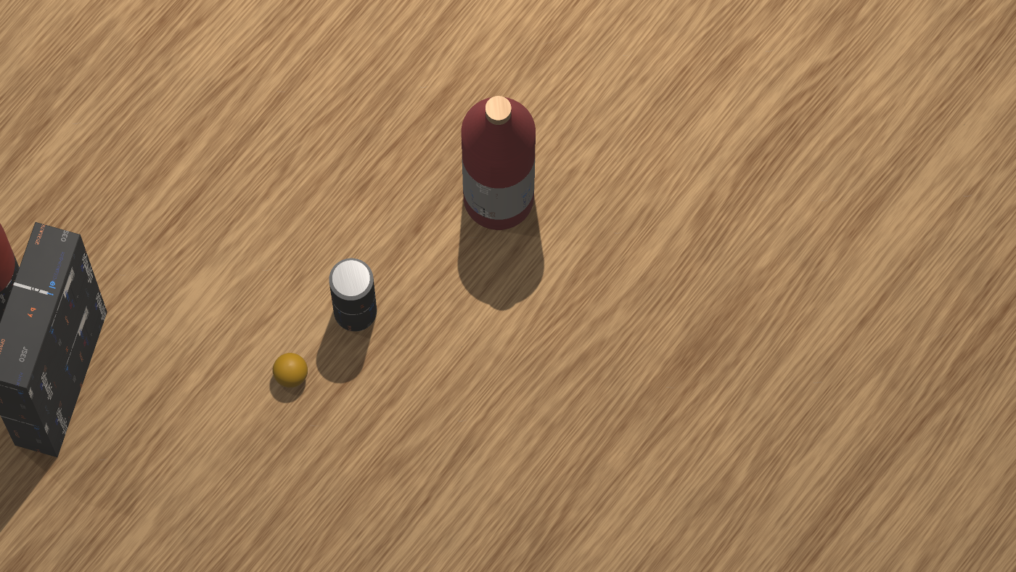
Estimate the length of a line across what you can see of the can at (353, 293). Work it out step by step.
Actual size ≈ 5.1 cm
Endpoints: (332, 297), (374, 291)
Size in the image = √((374 − 332)² + (297 − 291)²) = 42 px
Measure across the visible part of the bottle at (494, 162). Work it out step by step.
Actual size ≈ 8.5 cm
Endpoints: (462, 162), (534, 162)
Size in the image = 534 − 462 = 72 px
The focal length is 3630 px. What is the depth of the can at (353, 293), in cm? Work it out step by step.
Distance = focal length × actual size / size in the image = 3630 × 5.1 / 42 = 440.8 cm
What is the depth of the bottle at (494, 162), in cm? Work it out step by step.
Distance = focal length × actual size / size in the image = 3630 × 8.5 / 72 = 428.5 cm
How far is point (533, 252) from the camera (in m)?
4.48
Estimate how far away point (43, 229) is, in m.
4.18
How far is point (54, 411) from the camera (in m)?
4.30
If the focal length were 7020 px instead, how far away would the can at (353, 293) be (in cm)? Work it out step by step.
Distance = focal length × actual size / size in the image = 7020 × 5.1 / 42 = 852.4 cm
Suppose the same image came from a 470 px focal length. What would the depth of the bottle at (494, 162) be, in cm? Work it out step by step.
Distance = focal length × actual size / size in the image = 470 × 8.5 / 72 = 55.5 cm
